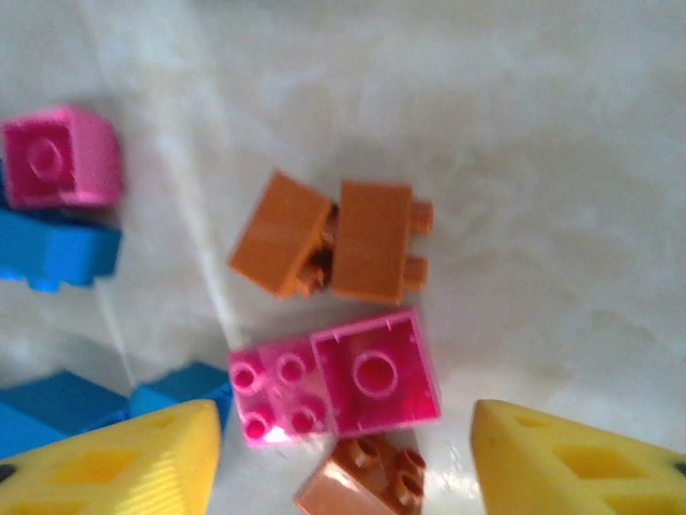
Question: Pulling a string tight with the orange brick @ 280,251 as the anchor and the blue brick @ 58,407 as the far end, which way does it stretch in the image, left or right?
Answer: left

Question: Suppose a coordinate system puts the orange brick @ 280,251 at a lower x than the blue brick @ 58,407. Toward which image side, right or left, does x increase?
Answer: left

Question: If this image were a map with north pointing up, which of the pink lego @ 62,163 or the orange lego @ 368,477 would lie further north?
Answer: the pink lego

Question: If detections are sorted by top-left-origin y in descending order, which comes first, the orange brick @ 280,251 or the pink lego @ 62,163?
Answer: the orange brick

